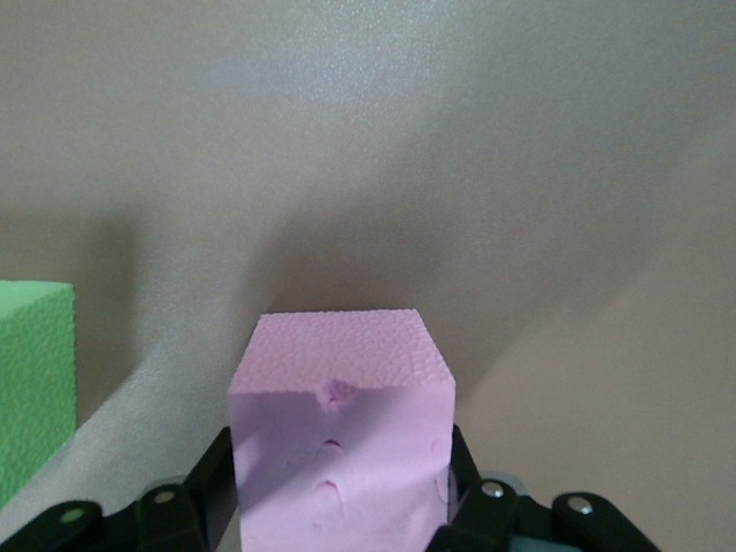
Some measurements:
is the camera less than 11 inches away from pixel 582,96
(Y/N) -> Y
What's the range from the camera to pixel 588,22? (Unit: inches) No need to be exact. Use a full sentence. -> Pixel 588,22 sits 6 inches from the camera.
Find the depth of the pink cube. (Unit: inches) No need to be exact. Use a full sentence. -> The pink cube appears at a camera distance of 5 inches.
